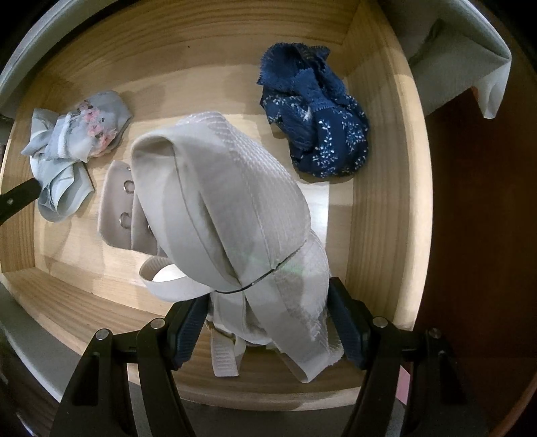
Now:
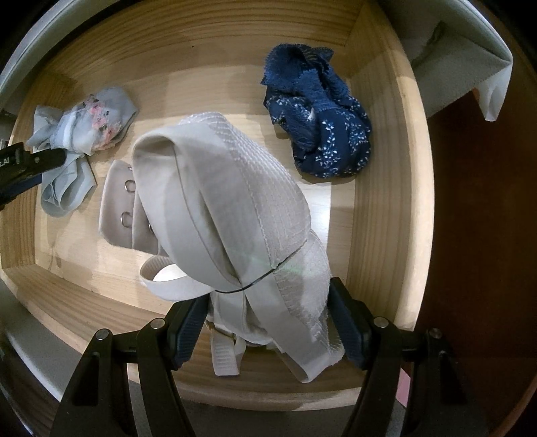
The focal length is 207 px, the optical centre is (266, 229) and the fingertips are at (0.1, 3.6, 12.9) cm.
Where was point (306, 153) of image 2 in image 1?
[303, 152]
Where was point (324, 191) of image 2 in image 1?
[323, 190]
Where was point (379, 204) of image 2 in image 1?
[377, 204]
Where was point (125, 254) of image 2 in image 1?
[124, 256]
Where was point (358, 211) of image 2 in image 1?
[356, 210]
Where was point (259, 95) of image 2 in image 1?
[256, 94]
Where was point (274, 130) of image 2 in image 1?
[271, 130]
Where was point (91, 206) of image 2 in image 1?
[89, 209]
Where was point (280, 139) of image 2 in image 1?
[277, 138]
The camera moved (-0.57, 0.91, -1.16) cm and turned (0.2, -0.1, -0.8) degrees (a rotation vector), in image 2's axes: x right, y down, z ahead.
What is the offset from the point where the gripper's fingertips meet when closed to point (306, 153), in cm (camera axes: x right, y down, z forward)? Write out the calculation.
In image 1: (303, 152)
Lens distortion: small
Corrected for the turn = (303, 152) rotated by (-0.2, 0.1, 0.8) degrees = (304, 153)
Shift in x = 304 - 306 = -2 px, too small to triangulate
Depth ≈ 12.9 cm
Right of the camera ≈ 2.6 cm
Down from the camera ≈ -5.1 cm
From the fingertips = (right, down, depth) - fingertips = (2.6, -5.1, 12.9) - (0.1, 3.6, 12.9) = (2.5, -8.7, 0.0) cm
If I closed now, would that point be between the fingertips? no
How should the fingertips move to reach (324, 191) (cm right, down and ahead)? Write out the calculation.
In image 1: (323, 190)
Lens distortion: small
Corrected for the turn = (323, 190) rotated by (-0.2, 0.1, 0.8) degrees = (324, 192)
Shift in y = 192 - 191 = 1 px, too small to triangulate
Depth ≈ 16.1 cm
Right of the camera ≈ 4.7 cm
Down from the camera ≈ -3.1 cm
From the fingertips = (right, down, depth) - fingertips = (4.7, -3.1, 16.1) - (0.1, 3.6, 12.9) = (4.6, -6.7, 3.2) cm
If I closed now, would that point be between the fingertips? no
